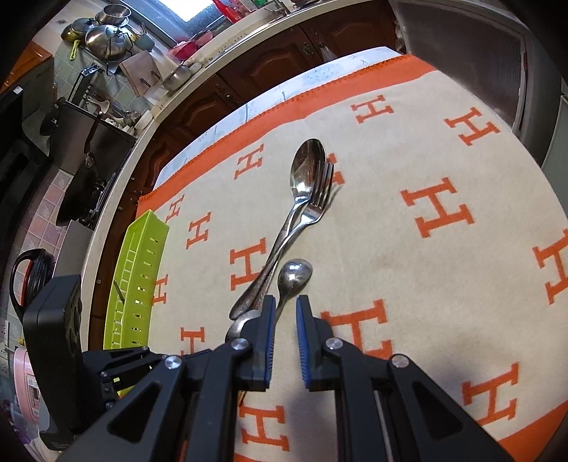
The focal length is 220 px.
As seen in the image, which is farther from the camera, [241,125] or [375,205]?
[241,125]

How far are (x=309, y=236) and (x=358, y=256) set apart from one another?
4.7cm

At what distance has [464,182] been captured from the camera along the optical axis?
4.84 inches

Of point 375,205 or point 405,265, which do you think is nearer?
point 405,265

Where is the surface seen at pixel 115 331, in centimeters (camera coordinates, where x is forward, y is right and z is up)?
(28.3, -30.8, -15.8)

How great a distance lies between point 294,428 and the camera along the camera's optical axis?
119 millimetres

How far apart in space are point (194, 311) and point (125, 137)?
89.5 cm

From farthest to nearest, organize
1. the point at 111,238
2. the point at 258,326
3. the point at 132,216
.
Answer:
the point at 132,216, the point at 111,238, the point at 258,326

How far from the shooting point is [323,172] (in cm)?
18.7

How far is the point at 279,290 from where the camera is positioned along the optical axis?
0.567ft

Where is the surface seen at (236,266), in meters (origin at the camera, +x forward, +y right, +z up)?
(0.212, -0.048, -0.021)

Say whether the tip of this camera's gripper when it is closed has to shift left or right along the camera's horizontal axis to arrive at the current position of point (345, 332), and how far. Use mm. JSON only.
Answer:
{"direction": "right", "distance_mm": 40}

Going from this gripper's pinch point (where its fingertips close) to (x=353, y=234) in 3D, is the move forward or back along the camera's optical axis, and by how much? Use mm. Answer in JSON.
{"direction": "forward", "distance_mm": 32}

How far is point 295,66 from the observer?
62.0 cm

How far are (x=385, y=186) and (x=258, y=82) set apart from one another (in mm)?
796

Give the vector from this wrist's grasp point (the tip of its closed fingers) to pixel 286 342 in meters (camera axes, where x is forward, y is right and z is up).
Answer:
(0.024, 0.000, -0.037)

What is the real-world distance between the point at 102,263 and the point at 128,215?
18.1 centimetres

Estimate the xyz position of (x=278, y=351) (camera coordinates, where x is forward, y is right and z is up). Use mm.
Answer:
(154, -5, -82)

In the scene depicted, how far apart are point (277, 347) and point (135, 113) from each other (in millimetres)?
1247

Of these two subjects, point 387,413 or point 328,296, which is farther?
point 328,296

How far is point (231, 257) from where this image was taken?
0.723 feet

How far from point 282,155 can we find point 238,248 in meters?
0.122

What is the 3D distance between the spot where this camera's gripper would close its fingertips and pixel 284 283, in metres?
0.042

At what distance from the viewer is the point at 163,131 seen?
0.751 meters

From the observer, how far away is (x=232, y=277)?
0.688ft

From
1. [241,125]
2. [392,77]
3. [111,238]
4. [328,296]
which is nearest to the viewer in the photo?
[328,296]

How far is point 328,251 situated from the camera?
0.167m
